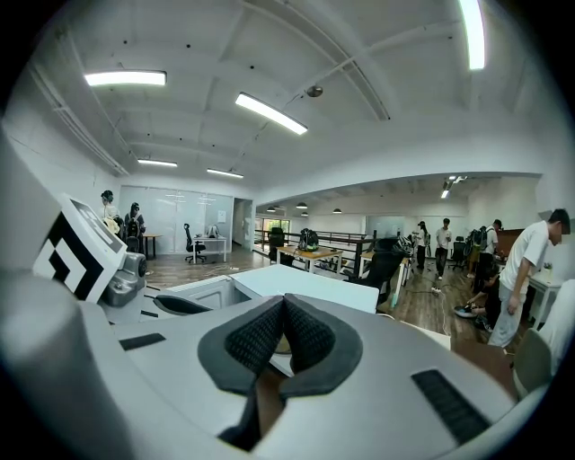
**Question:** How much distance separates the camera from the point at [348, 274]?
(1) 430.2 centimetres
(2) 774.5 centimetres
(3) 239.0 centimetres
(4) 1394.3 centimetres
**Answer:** (3)

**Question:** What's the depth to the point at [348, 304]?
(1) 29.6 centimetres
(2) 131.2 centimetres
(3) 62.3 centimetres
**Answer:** (1)

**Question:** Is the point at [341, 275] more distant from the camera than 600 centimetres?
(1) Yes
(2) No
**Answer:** (2)

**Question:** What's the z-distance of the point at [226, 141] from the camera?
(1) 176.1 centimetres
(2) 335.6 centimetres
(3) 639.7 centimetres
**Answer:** (2)

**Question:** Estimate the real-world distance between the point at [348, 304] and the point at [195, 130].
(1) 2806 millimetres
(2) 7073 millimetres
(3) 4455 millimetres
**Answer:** (3)

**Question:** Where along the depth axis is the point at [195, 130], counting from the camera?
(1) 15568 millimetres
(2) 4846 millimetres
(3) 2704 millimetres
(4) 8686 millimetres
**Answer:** (3)

